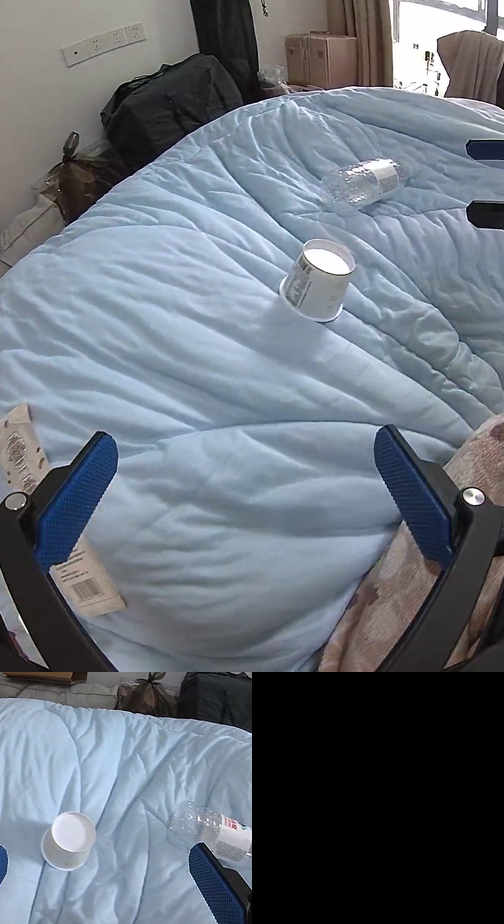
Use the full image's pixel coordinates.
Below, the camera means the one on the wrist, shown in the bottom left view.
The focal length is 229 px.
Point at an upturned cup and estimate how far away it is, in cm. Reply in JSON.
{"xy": [69, 841], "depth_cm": 24.9}
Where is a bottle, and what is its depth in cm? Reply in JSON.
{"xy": [221, 833], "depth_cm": 26.6}
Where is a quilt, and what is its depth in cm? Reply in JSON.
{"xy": [121, 766], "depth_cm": 42.4}
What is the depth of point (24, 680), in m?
1.03
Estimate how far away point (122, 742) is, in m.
0.47
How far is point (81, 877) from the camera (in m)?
0.27
